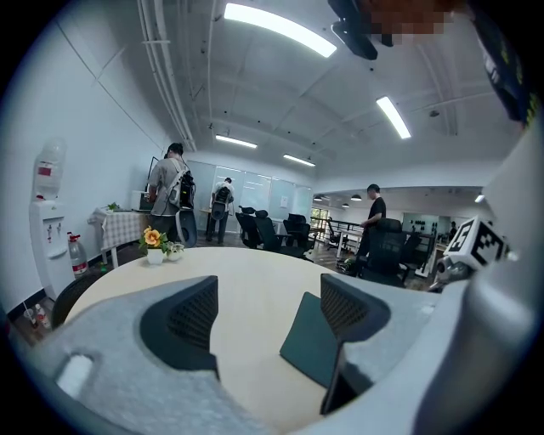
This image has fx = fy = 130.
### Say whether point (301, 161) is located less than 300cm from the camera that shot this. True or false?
False.

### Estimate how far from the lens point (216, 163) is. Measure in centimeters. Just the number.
420.7

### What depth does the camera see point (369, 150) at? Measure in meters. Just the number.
3.437

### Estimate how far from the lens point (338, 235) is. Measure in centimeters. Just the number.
380.1

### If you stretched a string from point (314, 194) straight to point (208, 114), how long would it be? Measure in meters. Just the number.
5.130

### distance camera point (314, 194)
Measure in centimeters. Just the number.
572.8

